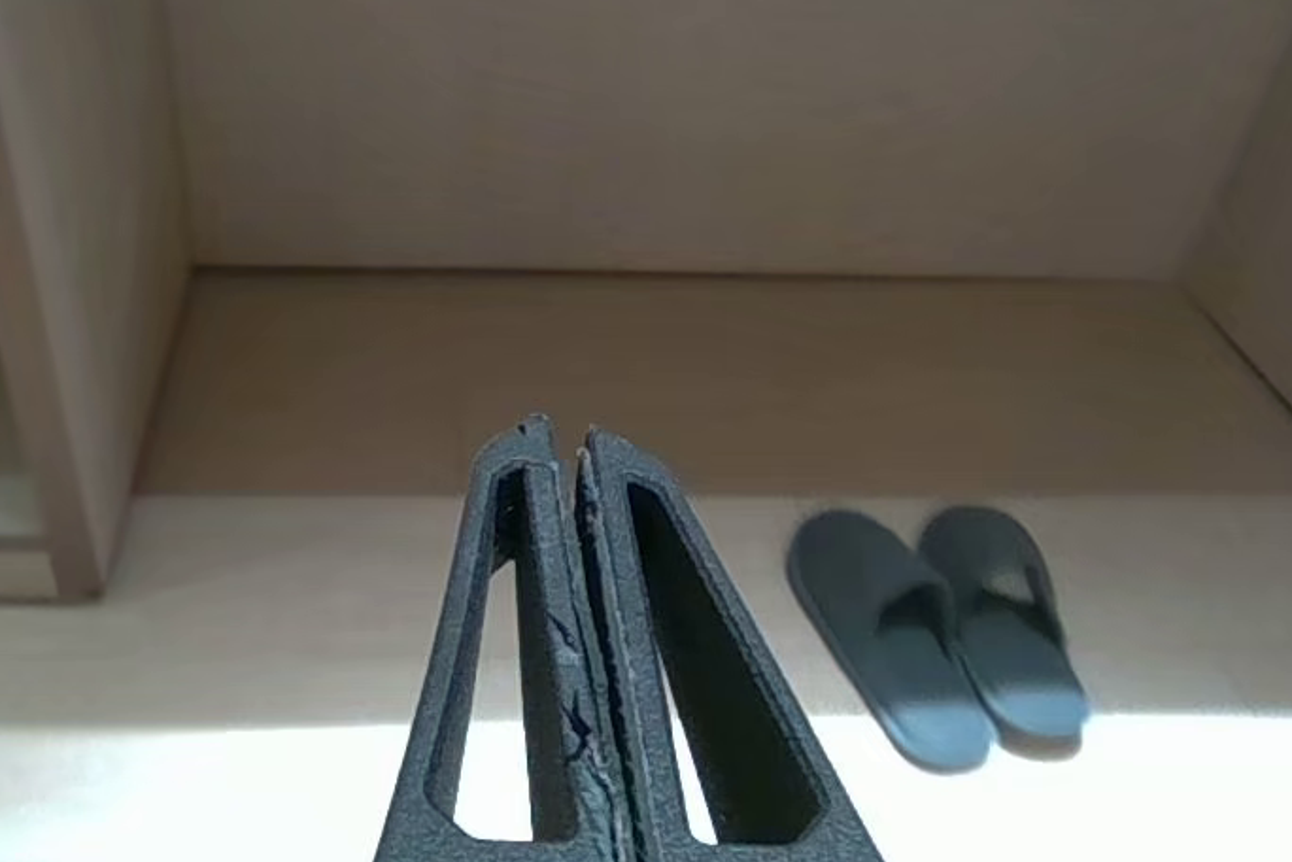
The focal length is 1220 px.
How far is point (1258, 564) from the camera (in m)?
1.080
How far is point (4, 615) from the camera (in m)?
0.996
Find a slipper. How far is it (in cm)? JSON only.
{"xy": [875, 596], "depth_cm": 96.8}
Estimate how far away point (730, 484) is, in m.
1.140
